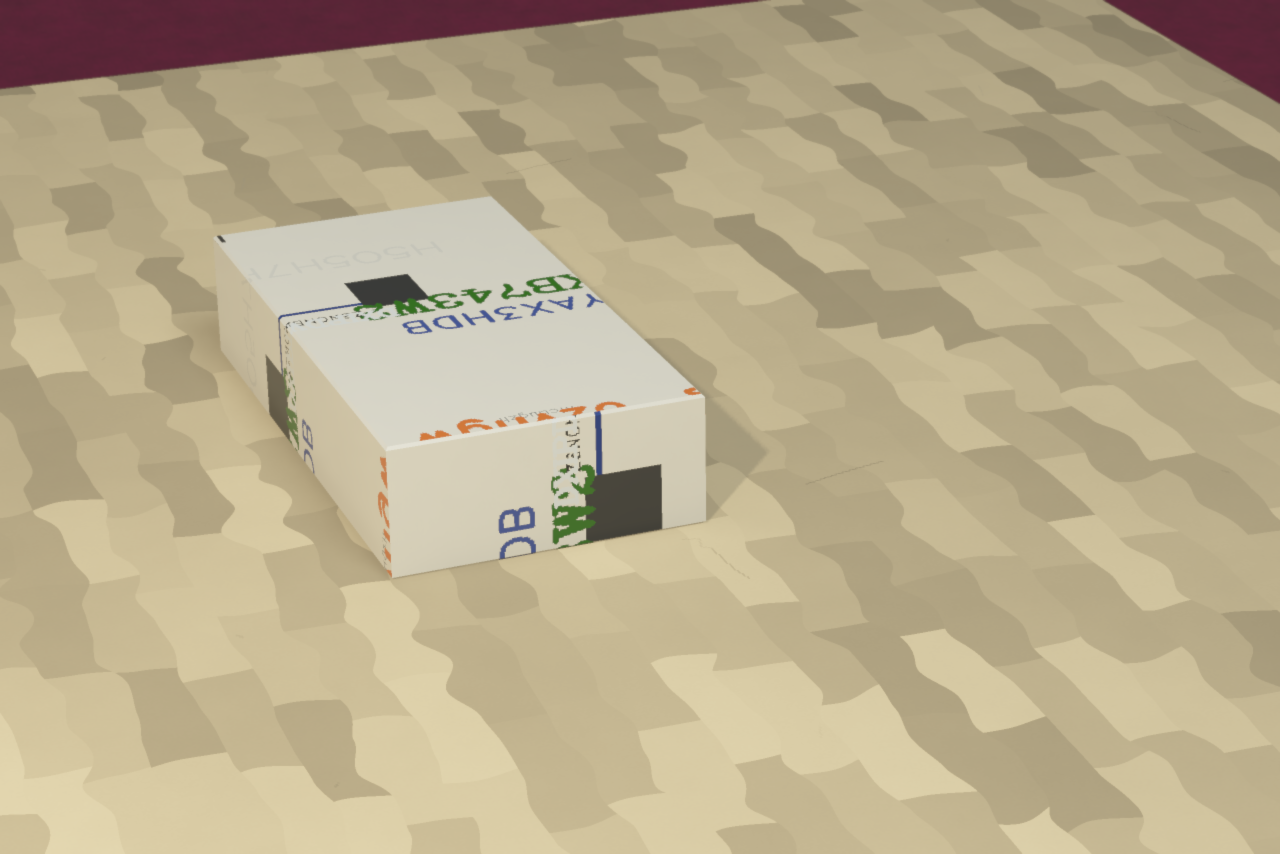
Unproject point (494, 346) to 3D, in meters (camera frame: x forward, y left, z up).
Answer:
(0.925, 0.040, 0.022)

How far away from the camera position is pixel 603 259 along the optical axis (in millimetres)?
1091

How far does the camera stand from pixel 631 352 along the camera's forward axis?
91.9cm

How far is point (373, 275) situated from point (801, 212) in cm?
20.3

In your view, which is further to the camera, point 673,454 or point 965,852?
point 673,454

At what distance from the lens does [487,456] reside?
87.5 cm

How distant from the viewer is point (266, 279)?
0.97 meters

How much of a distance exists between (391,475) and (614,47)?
46.6 centimetres

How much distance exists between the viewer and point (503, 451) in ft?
2.87

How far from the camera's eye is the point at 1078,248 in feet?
3.59

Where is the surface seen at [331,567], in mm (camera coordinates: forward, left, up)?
(886, 80, -37)

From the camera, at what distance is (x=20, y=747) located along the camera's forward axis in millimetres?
799

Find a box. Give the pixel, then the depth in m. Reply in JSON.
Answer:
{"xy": [458, 386], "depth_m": 0.899}

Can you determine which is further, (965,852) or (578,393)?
(578,393)

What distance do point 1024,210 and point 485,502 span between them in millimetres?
313

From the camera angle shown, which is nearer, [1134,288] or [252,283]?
[252,283]

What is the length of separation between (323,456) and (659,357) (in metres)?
0.10

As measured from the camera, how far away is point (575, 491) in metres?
0.89
